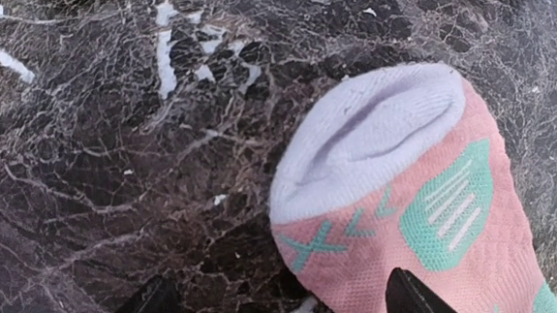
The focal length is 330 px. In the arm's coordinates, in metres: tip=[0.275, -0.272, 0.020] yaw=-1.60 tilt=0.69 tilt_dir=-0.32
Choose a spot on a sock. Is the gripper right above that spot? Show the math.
Sock: pixel (393, 177)
Spot straight below the gripper: (271, 279)
Offset right in the image ≈ 0.026 m
Offset up in the image ≈ 0.032 m
Image right, in the arm's axes = (cos(yaw), sin(yaw)) = (cos(-1.60), sin(-1.60)) = (-0.029, -1.000)
Image up, in the arm's axes = (-sin(yaw), cos(yaw)) = (1.000, -0.029)
Move = offset right · image right + offset up · image up = 0.026 · (-0.029, -1.000) + 0.032 · (1.000, -0.029) = (0.031, -0.027) m
New position = tip + move = (0.275, -0.272) + (0.031, -0.027) = (0.306, -0.299) m
Length of the move = √(0.031² + (-0.027)²) = 0.041 m
Lined up (within 0.02 m)? 0.041 ≥ 0.02, so no
